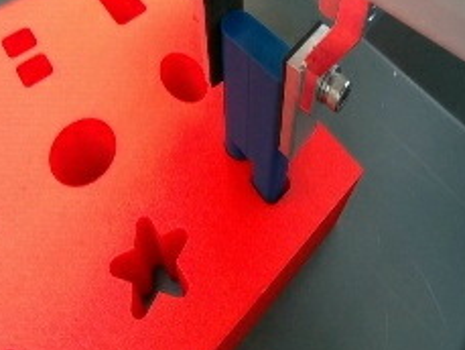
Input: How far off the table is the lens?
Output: 19.5 centimetres.
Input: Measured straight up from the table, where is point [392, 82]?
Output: 0.0 centimetres.
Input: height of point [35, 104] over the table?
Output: 4.9 centimetres.
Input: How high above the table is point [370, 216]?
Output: 0.0 centimetres.
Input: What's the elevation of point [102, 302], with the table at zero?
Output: 4.9 centimetres.
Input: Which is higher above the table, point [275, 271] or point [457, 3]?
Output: Point [457, 3].
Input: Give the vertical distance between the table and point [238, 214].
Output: 4.9 centimetres.
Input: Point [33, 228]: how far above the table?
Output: 4.9 centimetres.
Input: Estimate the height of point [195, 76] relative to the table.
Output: 4.2 centimetres.
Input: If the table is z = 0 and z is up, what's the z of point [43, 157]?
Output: 4.9 centimetres.
